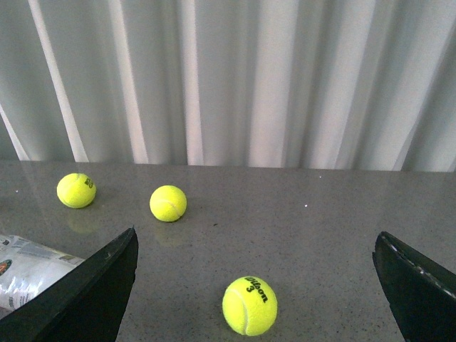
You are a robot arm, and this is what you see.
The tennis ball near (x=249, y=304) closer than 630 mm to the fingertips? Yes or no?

yes

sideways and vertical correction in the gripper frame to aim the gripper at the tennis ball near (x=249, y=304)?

16 mm right, 222 mm down

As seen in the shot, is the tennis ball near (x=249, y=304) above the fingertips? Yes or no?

no

